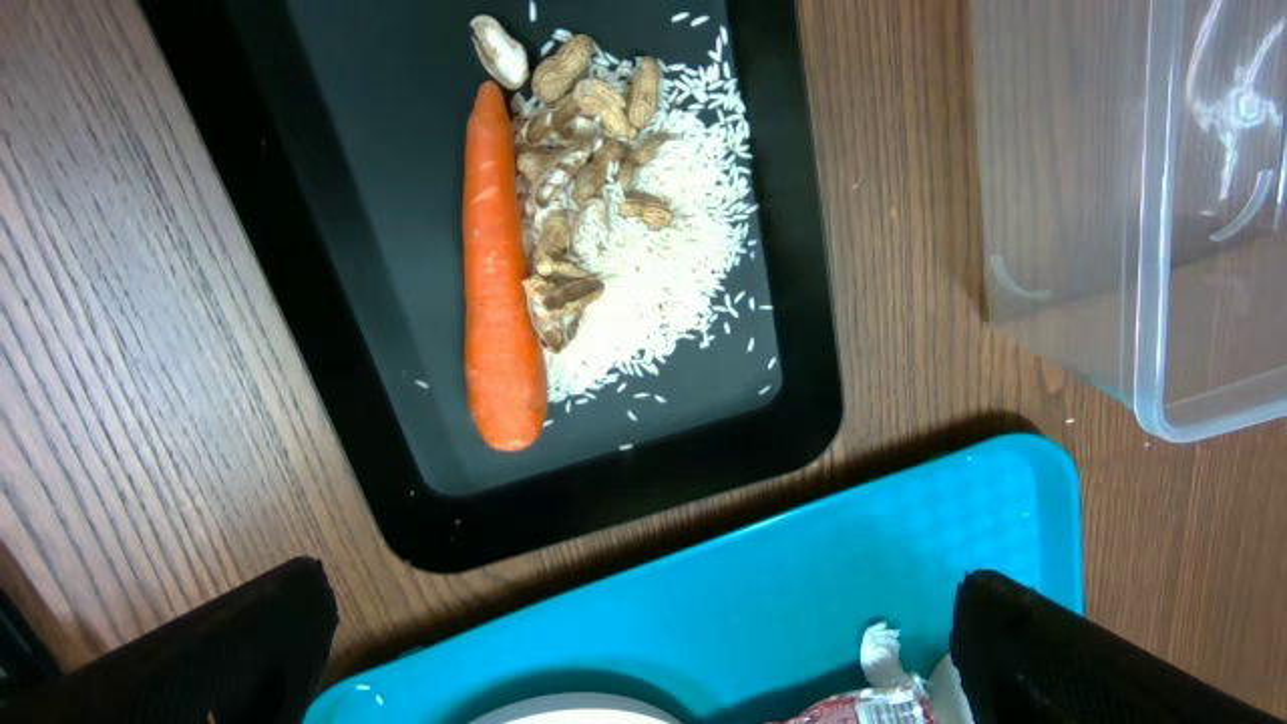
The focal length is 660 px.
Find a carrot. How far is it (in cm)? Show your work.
Position in the image: (503, 348)
Endpoints: (472, 113), (514, 449)
Apparent span = sqrt((514 - 472)^2 + (449 - 113)^2) = 339 px
Real span ≈ 12.4 cm
Distance = focal length * real span / apparent span = 660 * 12.4 / 339 = 24.1 cm
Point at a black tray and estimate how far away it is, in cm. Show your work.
Position in the image: (336, 173)
Endpoints: (274, 289), (820, 217)
Apparent span = sqrt((820 - 274)^2 + (289 - 217)^2) = 551 px
Real span ≈ 19.4 cm
Distance = focal length * real span / apparent span = 660 * 19.4 / 551 = 23.2 cm
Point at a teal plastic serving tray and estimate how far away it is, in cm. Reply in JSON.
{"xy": [716, 634], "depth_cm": 34.5}
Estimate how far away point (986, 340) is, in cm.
31.8
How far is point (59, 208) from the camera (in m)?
0.225
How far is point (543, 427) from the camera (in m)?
0.286
